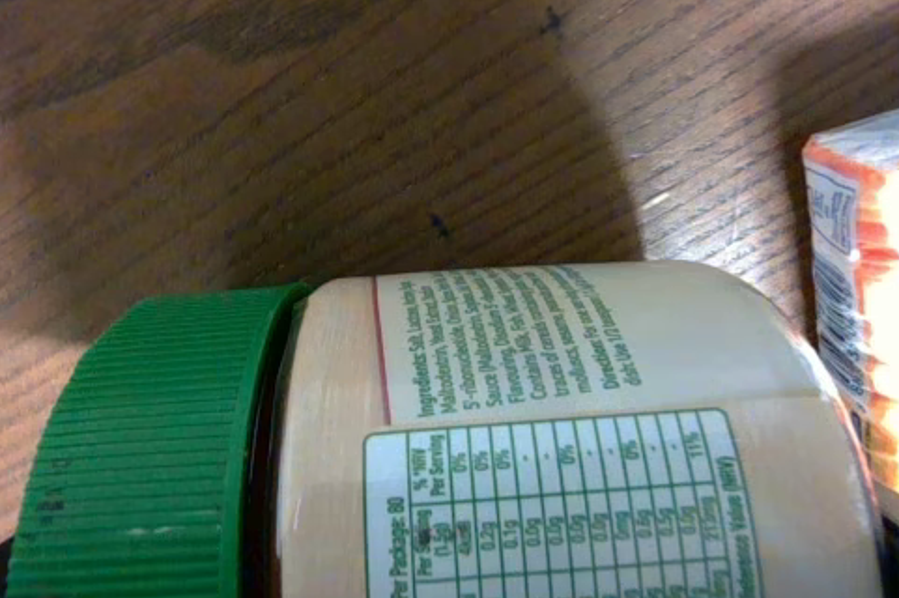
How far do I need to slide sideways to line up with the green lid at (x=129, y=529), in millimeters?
31 mm left or so.

